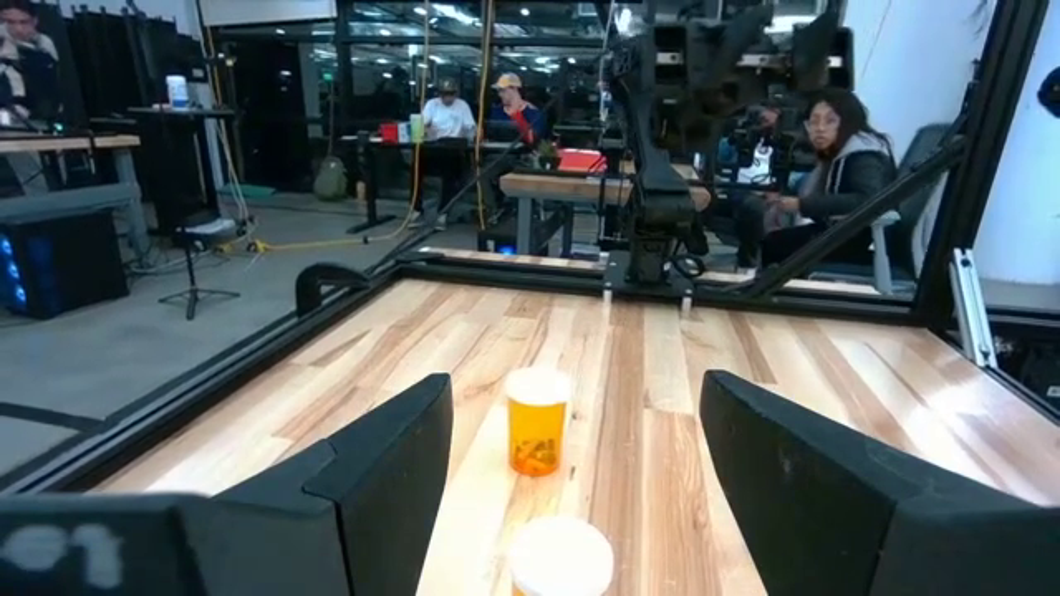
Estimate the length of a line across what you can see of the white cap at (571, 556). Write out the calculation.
True size ≈ 4.5 cm
Edge pixels: (509, 556), (613, 556)
Size in the image = 613 - 509 = 104 px
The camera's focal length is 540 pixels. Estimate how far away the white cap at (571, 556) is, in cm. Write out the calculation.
Depth = focal length * true size / size in the image = 540 * 4.5 / 104 = 23.4 cm
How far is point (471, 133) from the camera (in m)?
3.78
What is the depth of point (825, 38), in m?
0.42
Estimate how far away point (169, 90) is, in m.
3.13
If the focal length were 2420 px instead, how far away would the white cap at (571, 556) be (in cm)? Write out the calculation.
Depth = focal length * true size / size in the image = 2420 * 4.5 / 104 = 104.7 cm
